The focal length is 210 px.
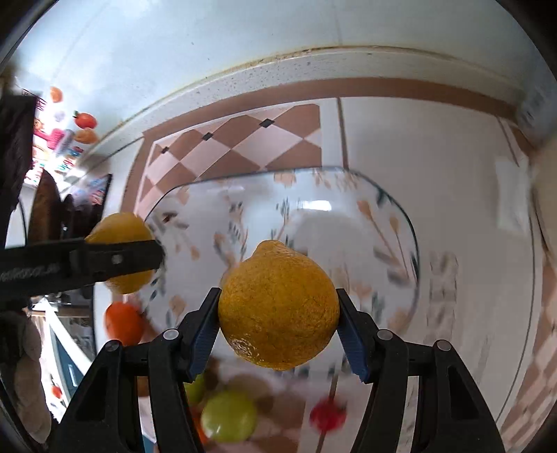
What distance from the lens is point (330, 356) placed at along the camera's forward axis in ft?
0.51

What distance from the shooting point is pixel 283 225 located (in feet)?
0.60

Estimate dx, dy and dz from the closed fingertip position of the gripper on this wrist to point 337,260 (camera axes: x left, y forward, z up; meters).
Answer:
(-0.046, 0.033, 0.018)

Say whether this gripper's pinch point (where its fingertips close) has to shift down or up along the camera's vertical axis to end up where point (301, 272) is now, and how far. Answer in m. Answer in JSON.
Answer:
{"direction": "up", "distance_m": 0.020}

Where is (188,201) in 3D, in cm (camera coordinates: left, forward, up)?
(9.4, 21.3, 3.7)

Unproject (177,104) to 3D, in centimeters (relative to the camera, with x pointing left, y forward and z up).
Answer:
(14.9, 25.2, 19.7)

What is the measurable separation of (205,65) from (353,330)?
1.008ft

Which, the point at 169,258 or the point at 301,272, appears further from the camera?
the point at 169,258

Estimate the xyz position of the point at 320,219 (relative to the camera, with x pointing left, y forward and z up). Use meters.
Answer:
(-0.036, 0.173, 0.014)

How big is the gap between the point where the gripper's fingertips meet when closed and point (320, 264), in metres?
0.05

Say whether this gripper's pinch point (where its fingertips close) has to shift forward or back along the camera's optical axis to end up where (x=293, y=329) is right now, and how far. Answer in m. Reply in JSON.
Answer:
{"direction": "back", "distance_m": 0.048}

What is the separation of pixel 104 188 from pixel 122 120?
0.471 feet

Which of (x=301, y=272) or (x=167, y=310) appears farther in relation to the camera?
(x=167, y=310)

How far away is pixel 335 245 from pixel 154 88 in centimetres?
32.4

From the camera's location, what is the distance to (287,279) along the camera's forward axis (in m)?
0.09

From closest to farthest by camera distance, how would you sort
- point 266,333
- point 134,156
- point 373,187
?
point 266,333 → point 373,187 → point 134,156

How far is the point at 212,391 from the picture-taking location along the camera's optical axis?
18.0 centimetres

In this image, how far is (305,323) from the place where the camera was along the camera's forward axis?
0.273 feet

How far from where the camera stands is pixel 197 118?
264 millimetres

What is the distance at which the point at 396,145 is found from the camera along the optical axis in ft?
0.56

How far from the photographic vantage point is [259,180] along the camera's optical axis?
178mm

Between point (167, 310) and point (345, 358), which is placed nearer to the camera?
point (345, 358)

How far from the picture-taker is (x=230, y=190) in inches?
7.52

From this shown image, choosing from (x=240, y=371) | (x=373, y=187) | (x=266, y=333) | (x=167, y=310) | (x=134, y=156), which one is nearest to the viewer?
(x=266, y=333)

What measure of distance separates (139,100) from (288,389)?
1.410ft

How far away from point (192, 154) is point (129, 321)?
8.89 inches

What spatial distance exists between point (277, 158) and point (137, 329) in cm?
26.1
